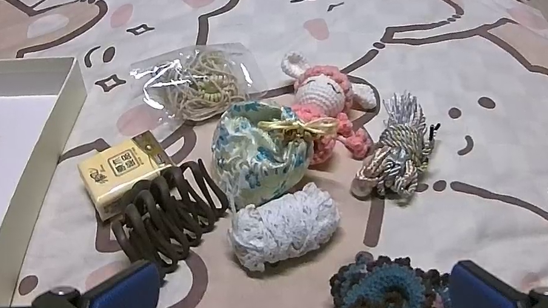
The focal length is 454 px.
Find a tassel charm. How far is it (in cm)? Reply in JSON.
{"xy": [396, 157], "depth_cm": 36.7}
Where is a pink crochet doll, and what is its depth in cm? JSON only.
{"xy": [328, 102], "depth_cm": 40.3}
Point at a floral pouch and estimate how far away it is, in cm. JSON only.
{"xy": [262, 160], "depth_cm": 33.9}
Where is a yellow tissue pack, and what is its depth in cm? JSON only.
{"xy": [120, 178], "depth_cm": 34.0}
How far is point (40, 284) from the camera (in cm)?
29.8
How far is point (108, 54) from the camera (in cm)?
48.5
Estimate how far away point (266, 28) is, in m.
0.529
